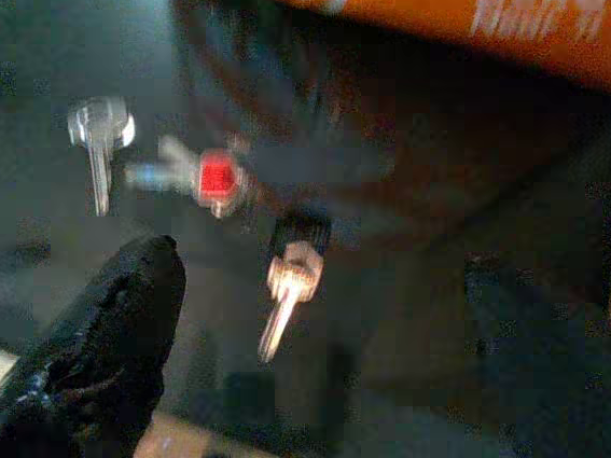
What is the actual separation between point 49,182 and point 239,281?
0.301ft

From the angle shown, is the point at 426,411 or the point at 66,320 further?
the point at 426,411

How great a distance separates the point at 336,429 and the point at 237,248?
0.260 feet

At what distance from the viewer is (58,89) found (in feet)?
0.65

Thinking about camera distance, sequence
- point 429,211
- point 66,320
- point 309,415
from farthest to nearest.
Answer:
point 429,211 > point 309,415 > point 66,320

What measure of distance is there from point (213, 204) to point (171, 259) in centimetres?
9.5

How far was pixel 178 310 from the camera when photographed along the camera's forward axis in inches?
3.72

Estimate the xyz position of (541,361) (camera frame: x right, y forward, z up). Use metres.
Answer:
(0.040, 0.076, -0.023)

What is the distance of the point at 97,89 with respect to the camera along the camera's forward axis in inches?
7.92

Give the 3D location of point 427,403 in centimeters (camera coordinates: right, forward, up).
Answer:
(4.7, 17.0, -6.8)

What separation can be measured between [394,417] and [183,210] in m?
0.12

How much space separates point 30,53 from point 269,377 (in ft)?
0.62

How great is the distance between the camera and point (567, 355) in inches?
2.76

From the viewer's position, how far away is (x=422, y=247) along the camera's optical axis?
0.19 m

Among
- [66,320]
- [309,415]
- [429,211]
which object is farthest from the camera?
[429,211]

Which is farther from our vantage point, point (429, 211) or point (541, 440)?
point (429, 211)

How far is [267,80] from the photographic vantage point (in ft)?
0.70

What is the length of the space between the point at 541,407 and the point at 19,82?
0.771 feet

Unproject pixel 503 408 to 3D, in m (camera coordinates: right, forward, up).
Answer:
(0.037, 0.084, -0.034)

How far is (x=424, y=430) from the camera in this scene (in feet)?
0.55

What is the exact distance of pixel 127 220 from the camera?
179mm

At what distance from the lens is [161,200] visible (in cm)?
18.4
